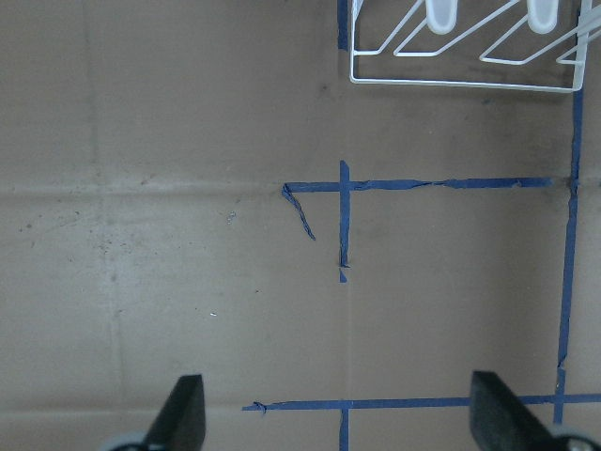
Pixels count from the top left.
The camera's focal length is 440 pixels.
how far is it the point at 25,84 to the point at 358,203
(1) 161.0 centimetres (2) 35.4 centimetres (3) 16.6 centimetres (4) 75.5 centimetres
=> 2
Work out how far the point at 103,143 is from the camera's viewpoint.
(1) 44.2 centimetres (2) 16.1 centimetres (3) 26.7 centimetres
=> 1
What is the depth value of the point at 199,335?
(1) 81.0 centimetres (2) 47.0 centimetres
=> 2
